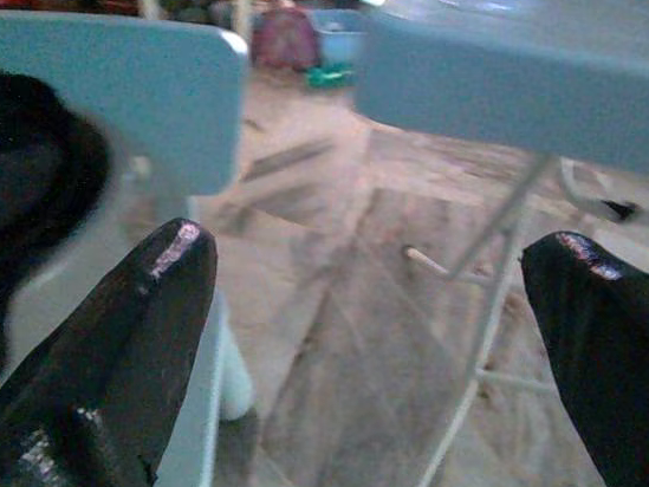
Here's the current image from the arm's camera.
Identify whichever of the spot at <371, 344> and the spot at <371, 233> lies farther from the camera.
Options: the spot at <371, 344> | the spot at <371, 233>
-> the spot at <371, 233>
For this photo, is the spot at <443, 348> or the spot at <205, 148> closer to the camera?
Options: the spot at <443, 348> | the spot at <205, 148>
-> the spot at <205, 148>
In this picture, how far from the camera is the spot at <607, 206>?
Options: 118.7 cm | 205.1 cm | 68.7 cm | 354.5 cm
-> 68.7 cm
